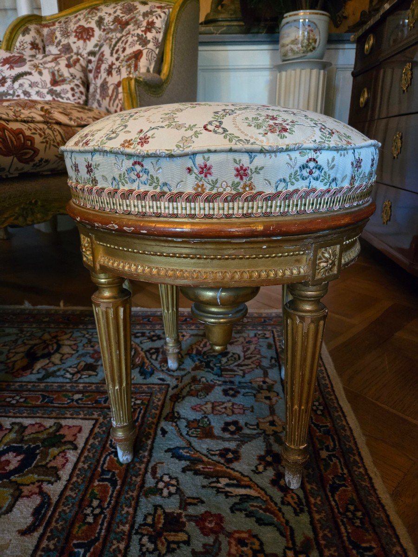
Q1. What's the camera depth reading for the blue and white ceramic pot at pixel (303, 34)?
A: 14 feet
B: 7 feet
A1. B

Q2. Does the blue and white ceramic pot at pixel (303, 34) measure less than 2 feet from side to side?
A: No
B: Yes
A2. B

Q3. depth of the round upholstered seat cushion at pixel (220, 162)
Round it.
A3. 2 feet

